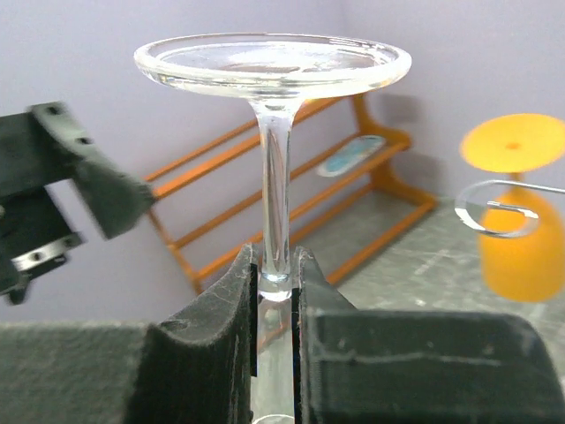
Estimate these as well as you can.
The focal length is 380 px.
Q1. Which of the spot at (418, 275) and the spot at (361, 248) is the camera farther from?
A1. Looks like the spot at (361, 248).

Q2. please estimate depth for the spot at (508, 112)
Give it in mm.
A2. Somewhere near 605 millimeters.

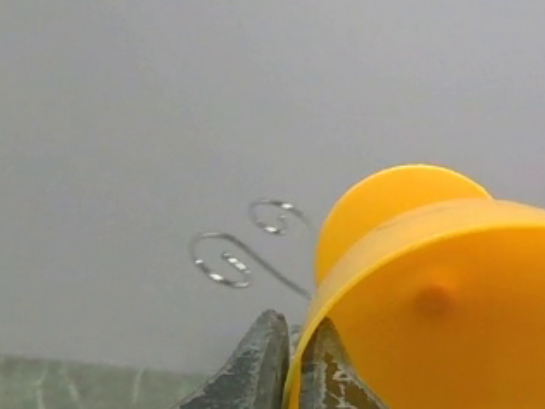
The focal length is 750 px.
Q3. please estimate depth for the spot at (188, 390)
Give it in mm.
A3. Somewhere near 885 millimeters.

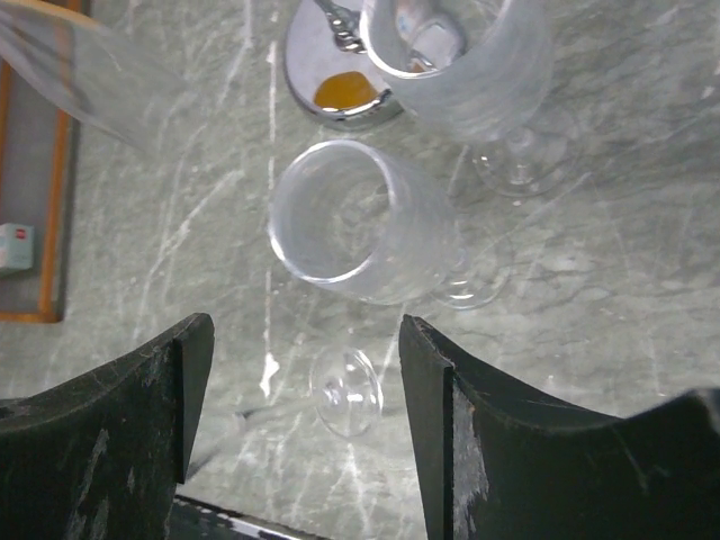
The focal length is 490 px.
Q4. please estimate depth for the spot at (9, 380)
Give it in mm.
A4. Somewhere near 631 millimeters.

